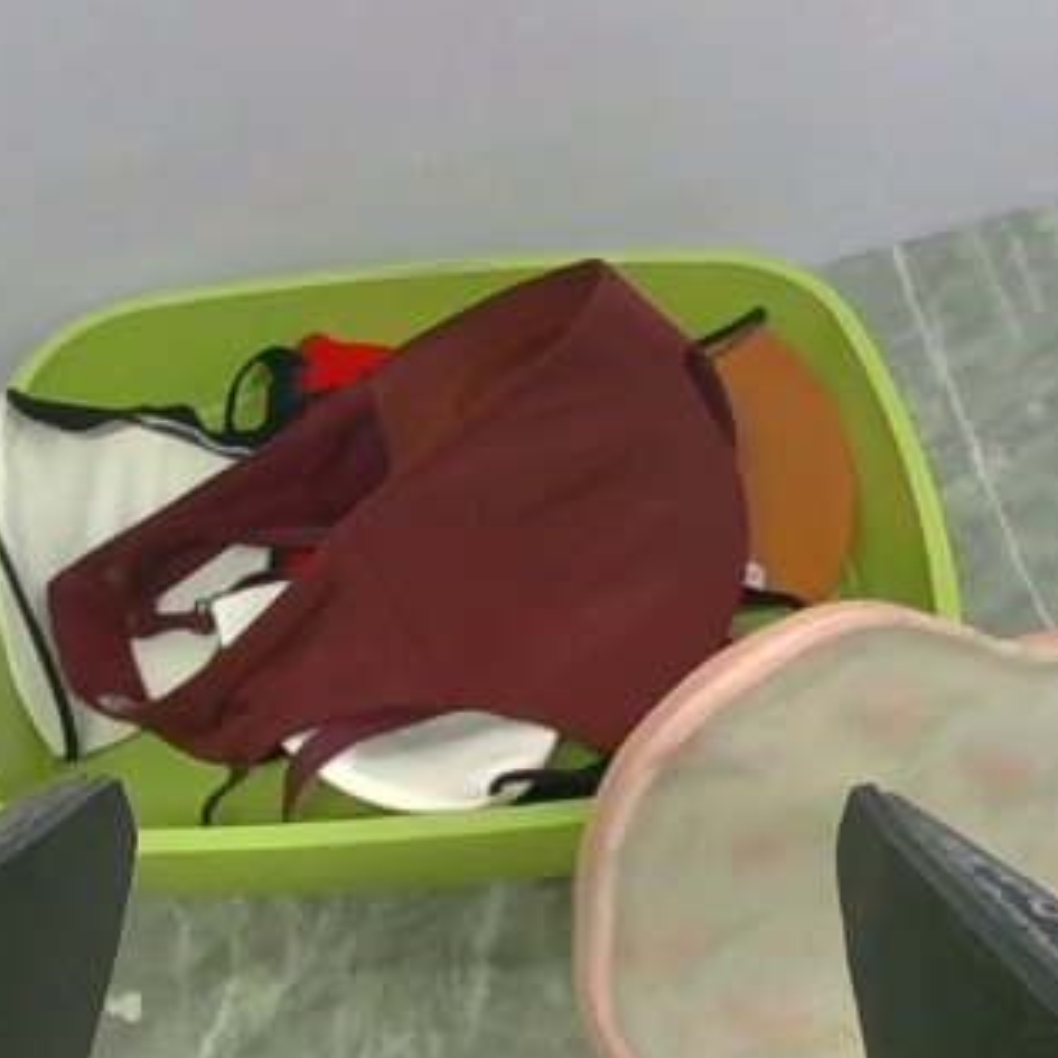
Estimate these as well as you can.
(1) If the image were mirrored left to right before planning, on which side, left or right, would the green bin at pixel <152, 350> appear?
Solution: right
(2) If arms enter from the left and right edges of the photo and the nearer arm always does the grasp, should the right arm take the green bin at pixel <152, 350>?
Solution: no
